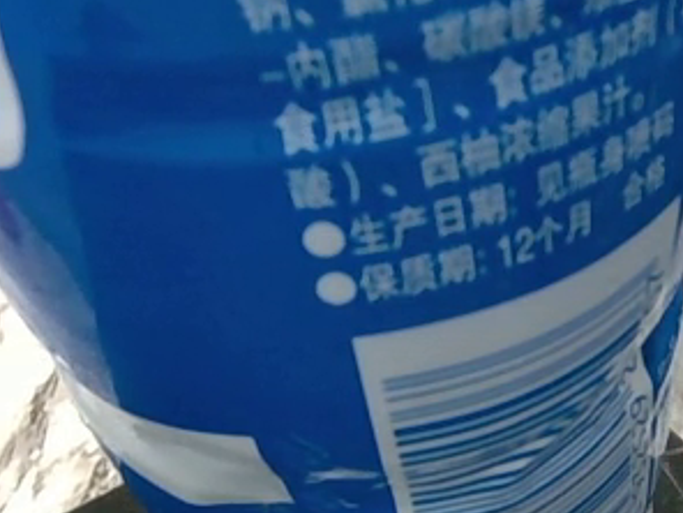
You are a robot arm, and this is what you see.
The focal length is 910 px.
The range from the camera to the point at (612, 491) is 7.9 centimetres.
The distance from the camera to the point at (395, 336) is 6.0 centimetres.
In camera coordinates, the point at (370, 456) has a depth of 6.6 centimetres.
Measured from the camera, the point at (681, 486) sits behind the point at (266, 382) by 3.3 centimetres.
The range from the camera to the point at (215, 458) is 7.0 centimetres.
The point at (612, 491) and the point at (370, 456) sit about 2.7 centimetres from each other.
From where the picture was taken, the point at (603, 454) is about 7.4 centimetres away.
